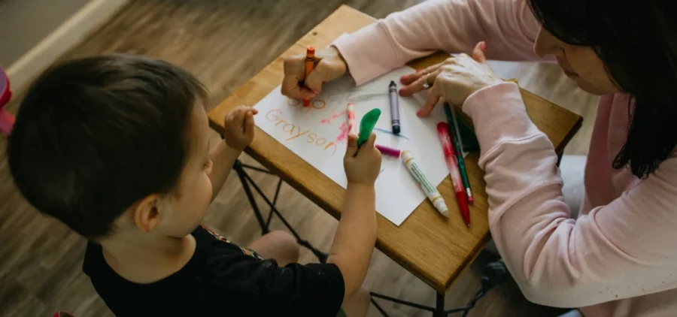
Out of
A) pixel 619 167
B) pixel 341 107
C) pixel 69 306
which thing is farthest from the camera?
pixel 69 306

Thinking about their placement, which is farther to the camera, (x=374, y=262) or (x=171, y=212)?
(x=374, y=262)

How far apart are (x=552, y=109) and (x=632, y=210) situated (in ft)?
0.89

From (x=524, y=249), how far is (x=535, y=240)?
2 cm

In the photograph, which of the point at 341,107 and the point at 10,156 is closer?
the point at 10,156

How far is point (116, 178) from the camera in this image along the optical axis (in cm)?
53

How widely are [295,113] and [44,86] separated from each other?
16.7 inches

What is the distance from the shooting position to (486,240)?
717mm

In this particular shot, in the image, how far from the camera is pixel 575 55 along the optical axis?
0.62 metres

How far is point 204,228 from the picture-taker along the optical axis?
770 millimetres

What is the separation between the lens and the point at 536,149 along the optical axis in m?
0.71

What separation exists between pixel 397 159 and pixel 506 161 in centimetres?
17

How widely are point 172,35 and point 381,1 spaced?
863mm

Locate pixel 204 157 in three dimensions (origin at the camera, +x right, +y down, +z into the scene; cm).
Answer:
(-16, 0, 63)

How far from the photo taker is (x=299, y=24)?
6.70ft

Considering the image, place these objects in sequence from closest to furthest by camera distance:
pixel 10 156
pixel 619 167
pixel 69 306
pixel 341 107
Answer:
pixel 10 156 < pixel 619 167 < pixel 341 107 < pixel 69 306

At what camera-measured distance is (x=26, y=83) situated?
199cm

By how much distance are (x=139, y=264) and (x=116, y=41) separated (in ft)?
5.60

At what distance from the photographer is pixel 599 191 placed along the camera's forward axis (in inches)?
33.5

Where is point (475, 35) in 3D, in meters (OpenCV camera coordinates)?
(0.26, -0.23, 0.96)

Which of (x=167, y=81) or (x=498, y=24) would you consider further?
(x=498, y=24)

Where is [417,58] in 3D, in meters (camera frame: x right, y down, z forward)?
(0.15, -0.18, 0.94)

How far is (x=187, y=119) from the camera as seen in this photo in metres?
0.58
